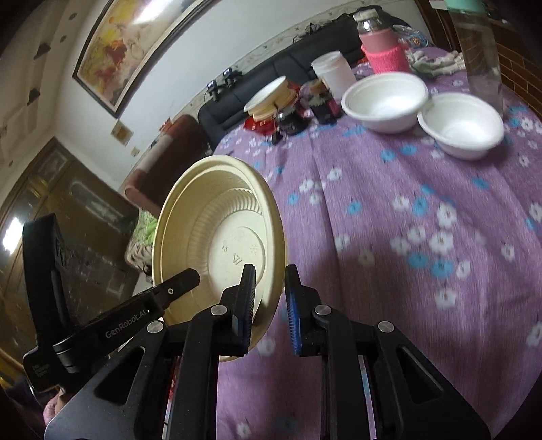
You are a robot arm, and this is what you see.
Prompt: I'd like the distance from the camera to the point at column 150, row 269.
Response: 2161 mm.

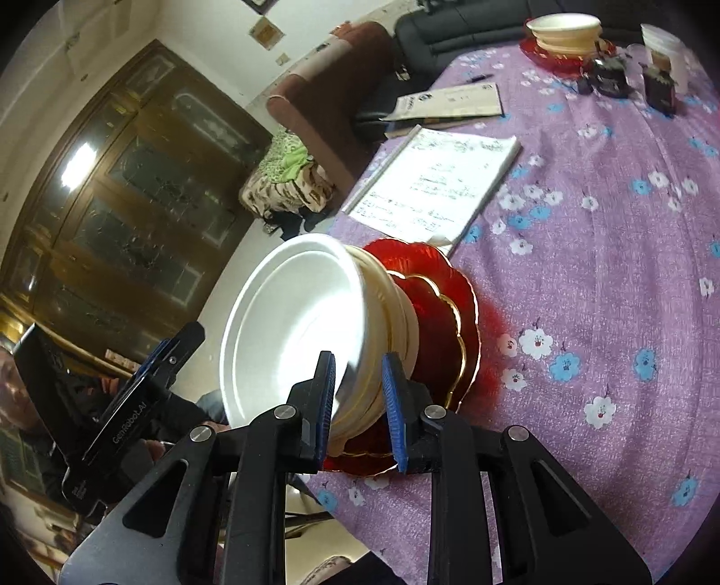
Prompt: I'd like the distance from the camera to the point at column 430, row 172.
Response: 321 mm.

